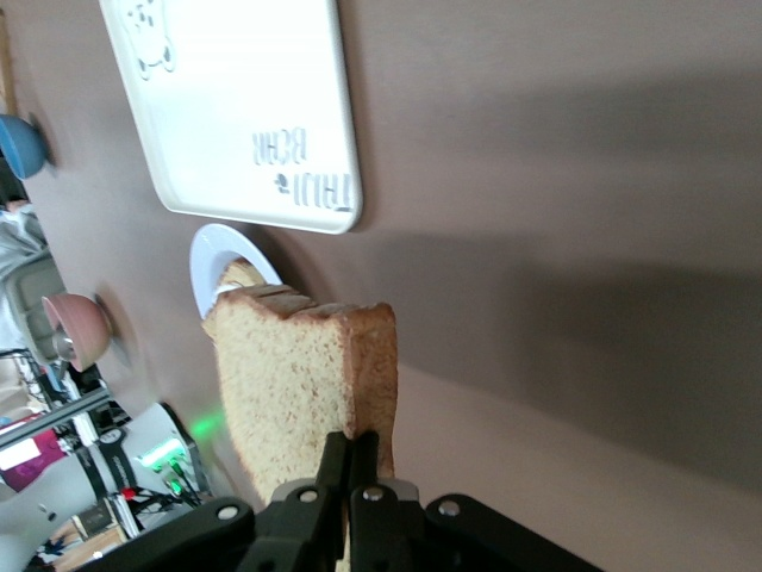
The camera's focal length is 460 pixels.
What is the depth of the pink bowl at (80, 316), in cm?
111.5
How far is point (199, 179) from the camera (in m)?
0.530
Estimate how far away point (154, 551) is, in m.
0.095
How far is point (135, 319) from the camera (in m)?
0.971
